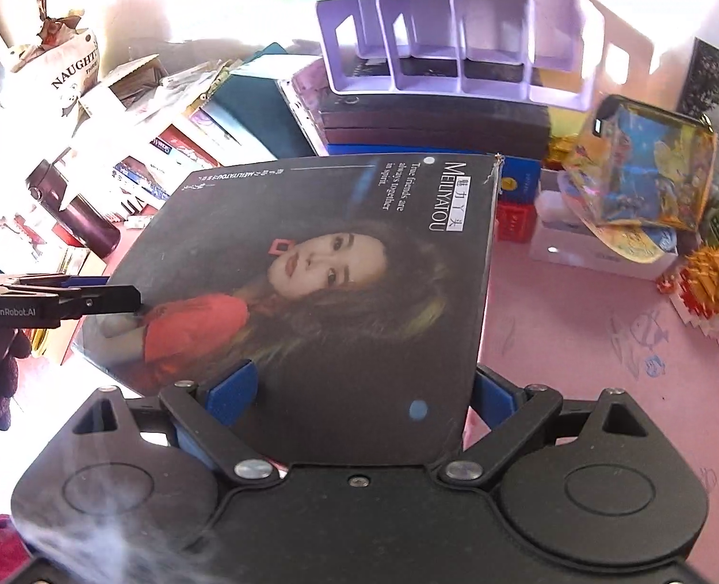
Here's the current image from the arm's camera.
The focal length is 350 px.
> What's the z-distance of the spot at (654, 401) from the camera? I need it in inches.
Roughly 10.4 in
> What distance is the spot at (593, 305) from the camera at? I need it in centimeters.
Roughly 32.9 cm
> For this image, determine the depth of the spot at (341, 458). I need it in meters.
Roughly 0.118 m
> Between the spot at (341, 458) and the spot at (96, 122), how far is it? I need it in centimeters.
Roughly 50.6 cm
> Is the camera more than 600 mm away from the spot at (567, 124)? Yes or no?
No
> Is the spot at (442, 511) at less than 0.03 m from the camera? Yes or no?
No
